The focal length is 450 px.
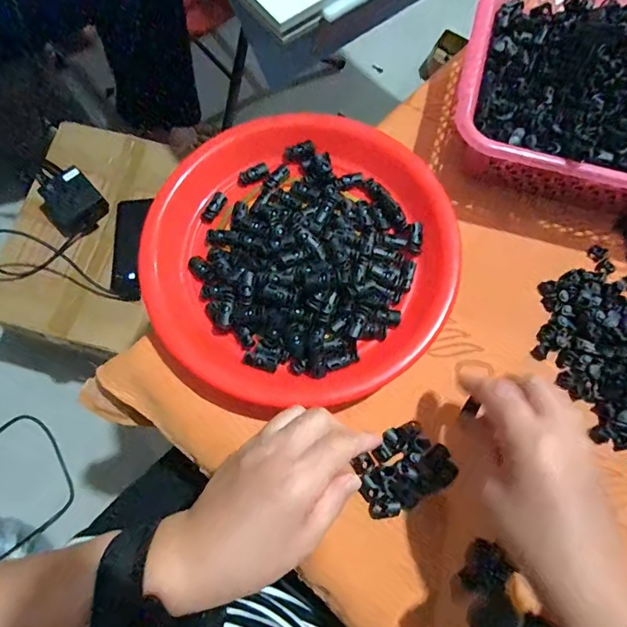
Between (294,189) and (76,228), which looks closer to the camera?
(294,189)

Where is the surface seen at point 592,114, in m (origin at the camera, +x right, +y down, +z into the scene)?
(0.246, -0.175, 0.398)

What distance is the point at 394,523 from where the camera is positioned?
13.60 inches

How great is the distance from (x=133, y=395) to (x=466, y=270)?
0.32 meters

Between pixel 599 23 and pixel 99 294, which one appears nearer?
pixel 599 23

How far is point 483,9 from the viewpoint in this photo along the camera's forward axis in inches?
15.96

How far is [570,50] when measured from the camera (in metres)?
0.41

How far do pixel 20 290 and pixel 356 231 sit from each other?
62.8 centimetres

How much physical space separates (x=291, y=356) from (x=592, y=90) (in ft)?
1.18

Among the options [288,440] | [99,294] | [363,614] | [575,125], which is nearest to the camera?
[288,440]

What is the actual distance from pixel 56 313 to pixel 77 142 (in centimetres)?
31.6

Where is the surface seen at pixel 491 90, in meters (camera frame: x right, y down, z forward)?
(0.164, -0.206, 0.418)

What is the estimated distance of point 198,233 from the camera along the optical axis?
404 millimetres

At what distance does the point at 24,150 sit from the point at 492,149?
1055mm

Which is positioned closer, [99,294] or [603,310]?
[603,310]

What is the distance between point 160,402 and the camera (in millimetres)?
385

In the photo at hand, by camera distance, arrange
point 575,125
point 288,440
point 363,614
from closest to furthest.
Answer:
1. point 288,440
2. point 363,614
3. point 575,125

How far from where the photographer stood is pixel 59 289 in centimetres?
74.1

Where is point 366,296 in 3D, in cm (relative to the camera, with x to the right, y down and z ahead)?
(4.3, -1.4, 36.5)

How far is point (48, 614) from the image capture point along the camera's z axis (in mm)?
244

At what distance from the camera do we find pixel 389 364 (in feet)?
1.16

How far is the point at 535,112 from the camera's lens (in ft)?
1.32

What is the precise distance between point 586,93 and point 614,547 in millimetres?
383
